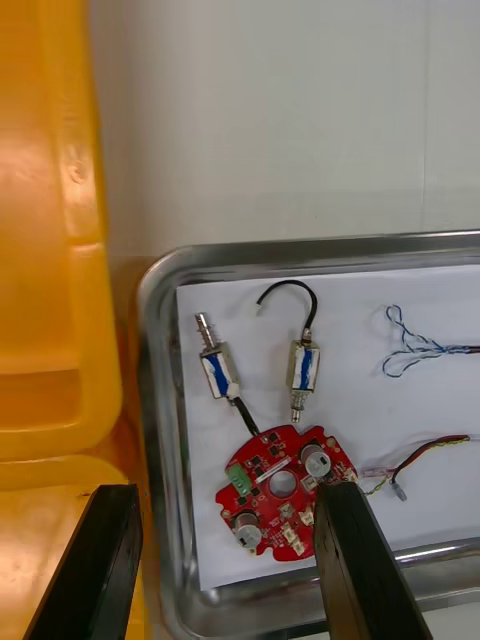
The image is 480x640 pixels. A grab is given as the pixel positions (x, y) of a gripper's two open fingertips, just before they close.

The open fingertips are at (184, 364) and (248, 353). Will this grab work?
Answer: Yes

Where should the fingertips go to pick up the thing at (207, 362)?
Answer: [[187, 378], [250, 356]]

